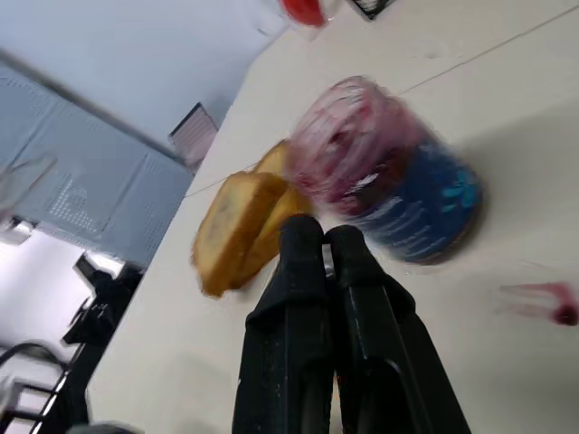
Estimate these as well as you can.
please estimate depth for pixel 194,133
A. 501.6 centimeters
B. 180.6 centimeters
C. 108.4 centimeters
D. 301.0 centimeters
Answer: C.
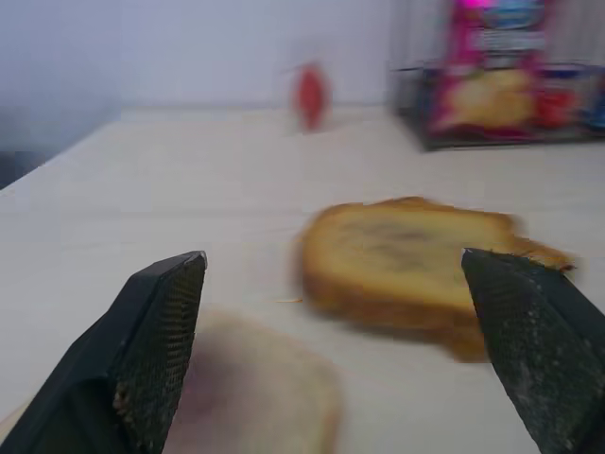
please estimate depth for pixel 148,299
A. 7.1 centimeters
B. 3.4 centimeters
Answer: A.
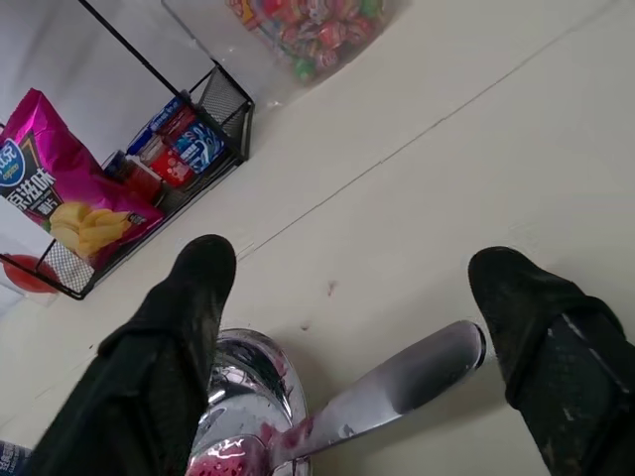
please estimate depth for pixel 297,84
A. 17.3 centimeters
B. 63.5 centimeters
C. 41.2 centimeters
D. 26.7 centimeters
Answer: C.
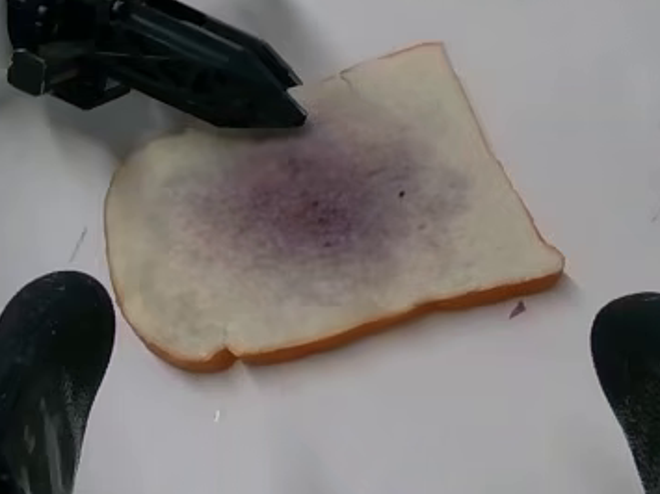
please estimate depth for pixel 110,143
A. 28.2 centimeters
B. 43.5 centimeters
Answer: A.
